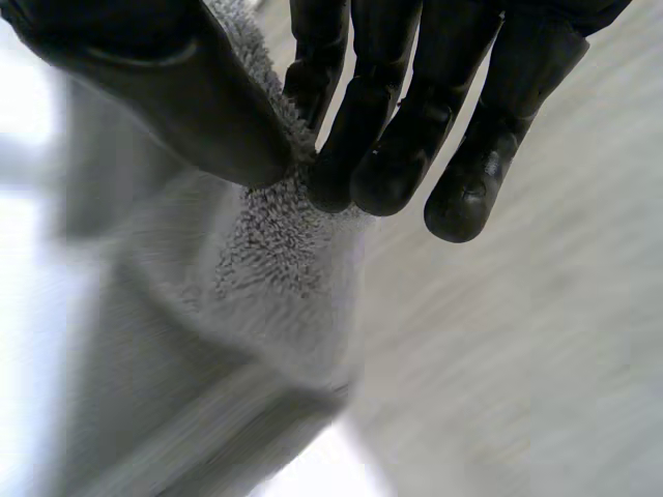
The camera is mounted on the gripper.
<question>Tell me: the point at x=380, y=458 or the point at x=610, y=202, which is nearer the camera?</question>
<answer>the point at x=610, y=202</answer>
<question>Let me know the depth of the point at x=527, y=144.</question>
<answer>0.574 m</answer>
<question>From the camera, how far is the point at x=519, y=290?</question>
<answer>0.554 m</answer>
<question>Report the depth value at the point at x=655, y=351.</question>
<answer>0.476 m</answer>
